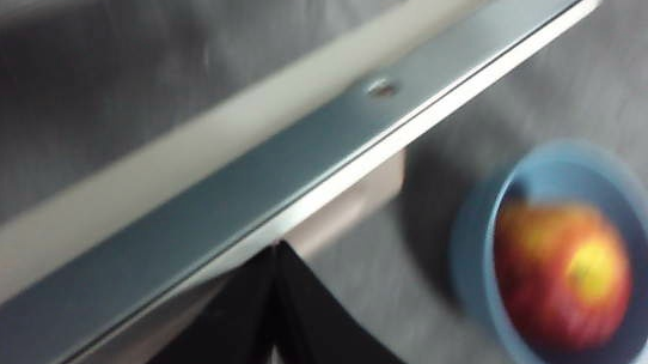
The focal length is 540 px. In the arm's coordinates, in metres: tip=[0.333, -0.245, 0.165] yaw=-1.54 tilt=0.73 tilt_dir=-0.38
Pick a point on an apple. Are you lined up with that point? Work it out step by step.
Apple: pixel (561, 259)
Where the gripper would land, going straight down: (172, 275)
Offset right in the image ~ 0.182 m
Offset up in the image ~ 0.006 m
Image right, in the arm's axes = (cos(yaw), sin(yaw)) = (cos(-1.54), sin(-1.54)) = (0.031, -1.000)
Image up, in the arm's axes = (-sin(yaw), cos(yaw)) = (1.000, 0.031)
Move = offset right * image right + offset up * image up = 0.182 * (0.031, -1.000) + 0.006 * (1.000, 0.031) = (0.012, -0.182) m
Target = tip + move = (0.333, -0.245) + (0.012, -0.182) = (0.345, -0.427) m
Length of the move = sqrt(0.012**2 + (-0.182)**2) = 0.182 m
Lined up (within 0.02 m)? 0.182 >= 0.02, so no
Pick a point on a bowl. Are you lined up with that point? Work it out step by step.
Bowl: pixel (569, 171)
Where the gripper would land, going straight down: (172, 275)
Offset right in the image ~ 0.219 m
Offset up in the image ~ 0.057 m
Image right, in the arm's axes = (cos(yaw), sin(yaw)) = (cos(-1.54), sin(-1.54)) = (0.031, -1.000)
Image up, in the arm's axes = (-sin(yaw), cos(yaw)) = (1.000, 0.031)
Move = offset right * image right + offset up * image up = 0.219 * (0.031, -1.000) + 0.057 * (1.000, 0.031) = (0.064, -0.217) m
Target = tip + move = (0.333, -0.245) + (0.064, -0.217) = (0.397, -0.462) m
Length of the move = sqrt(0.064**2 + (-0.217)**2) = 0.226 m
Lined up (within 0.02 m)? 0.226 >= 0.02, so no
